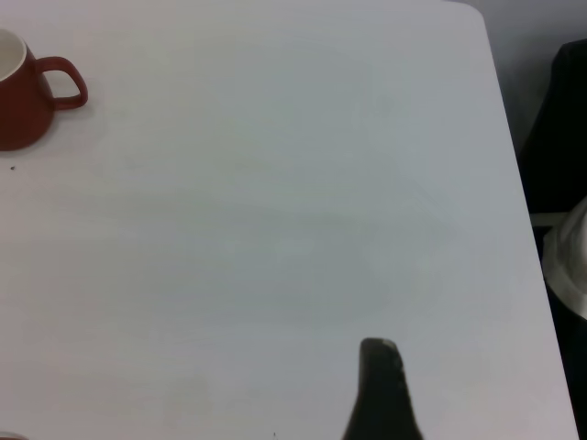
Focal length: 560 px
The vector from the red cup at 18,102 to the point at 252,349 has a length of 0.302 m.
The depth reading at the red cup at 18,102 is 0.502 m.
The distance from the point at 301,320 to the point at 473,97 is 0.334 m.
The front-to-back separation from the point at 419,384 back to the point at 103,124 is 0.108 m.
